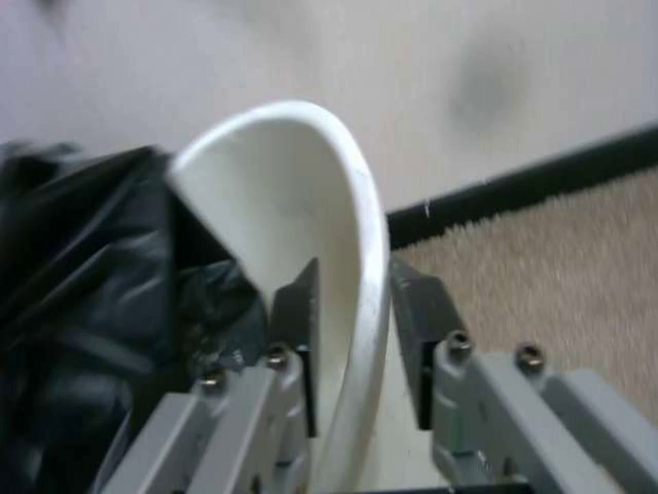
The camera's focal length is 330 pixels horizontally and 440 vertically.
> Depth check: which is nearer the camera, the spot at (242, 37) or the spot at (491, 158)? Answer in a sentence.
Checking the spot at (242, 37) against the spot at (491, 158), the one with less depth is the spot at (242, 37).
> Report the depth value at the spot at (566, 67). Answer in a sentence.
In camera coordinates, the spot at (566, 67) has a depth of 35.3 cm.
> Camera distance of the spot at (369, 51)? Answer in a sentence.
From the lens, the spot at (369, 51) is about 35.0 cm away.
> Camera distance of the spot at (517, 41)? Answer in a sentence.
The spot at (517, 41) appears at a camera distance of 34.0 cm.
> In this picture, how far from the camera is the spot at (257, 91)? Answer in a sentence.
The spot at (257, 91) appears at a camera distance of 37.7 cm.
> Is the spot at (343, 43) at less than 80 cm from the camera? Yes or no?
yes
